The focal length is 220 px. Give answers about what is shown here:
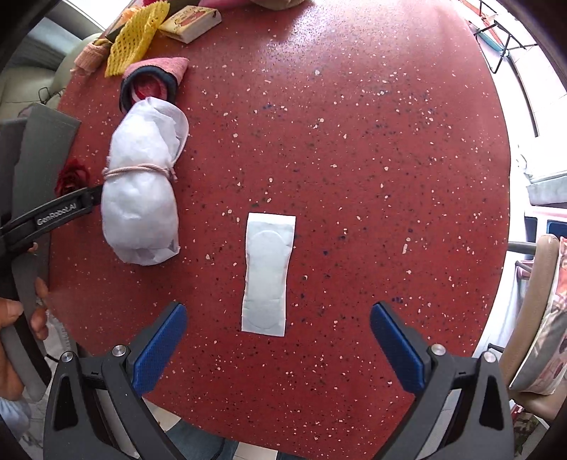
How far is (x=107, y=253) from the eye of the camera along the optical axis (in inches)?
6.83

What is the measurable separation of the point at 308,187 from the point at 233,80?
120 mm

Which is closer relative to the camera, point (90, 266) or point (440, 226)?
point (440, 226)

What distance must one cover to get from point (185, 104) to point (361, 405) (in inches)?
12.40

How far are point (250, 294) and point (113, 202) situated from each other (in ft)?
0.37

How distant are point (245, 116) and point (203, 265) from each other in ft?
0.40

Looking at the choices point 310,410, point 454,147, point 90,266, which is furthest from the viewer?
point 90,266

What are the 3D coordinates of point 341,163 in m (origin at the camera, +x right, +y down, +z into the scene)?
(0.045, -0.055, 0.142)

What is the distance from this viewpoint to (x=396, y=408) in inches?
5.44

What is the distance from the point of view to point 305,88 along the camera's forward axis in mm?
143

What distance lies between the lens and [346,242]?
0.14 m

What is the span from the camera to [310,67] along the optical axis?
14.1 cm

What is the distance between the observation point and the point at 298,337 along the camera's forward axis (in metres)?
0.15

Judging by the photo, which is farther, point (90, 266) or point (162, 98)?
point (90, 266)

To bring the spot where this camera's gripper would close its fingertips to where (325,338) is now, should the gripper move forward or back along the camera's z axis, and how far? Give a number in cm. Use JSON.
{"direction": "forward", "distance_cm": 1.9}

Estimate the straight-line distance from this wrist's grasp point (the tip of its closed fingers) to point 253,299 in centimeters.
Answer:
2.9

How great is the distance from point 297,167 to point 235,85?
0.10 m

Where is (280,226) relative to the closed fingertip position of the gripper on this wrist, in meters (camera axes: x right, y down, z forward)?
(0.001, -0.047, 0.019)

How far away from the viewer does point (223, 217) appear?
154 mm

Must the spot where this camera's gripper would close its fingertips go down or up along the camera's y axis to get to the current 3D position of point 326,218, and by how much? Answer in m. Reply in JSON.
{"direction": "up", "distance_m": 0.052}

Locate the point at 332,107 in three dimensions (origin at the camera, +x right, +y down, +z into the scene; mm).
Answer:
(42, -104, 141)

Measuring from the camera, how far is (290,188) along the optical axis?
14.8 centimetres

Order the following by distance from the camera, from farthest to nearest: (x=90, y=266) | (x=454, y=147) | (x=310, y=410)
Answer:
(x=90, y=266) → (x=310, y=410) → (x=454, y=147)

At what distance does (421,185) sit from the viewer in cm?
13.4

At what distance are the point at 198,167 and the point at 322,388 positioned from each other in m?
0.21

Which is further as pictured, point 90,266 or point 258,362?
point 90,266

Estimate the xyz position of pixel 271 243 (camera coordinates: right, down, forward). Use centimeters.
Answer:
(-0.4, 0.2, 14.9)
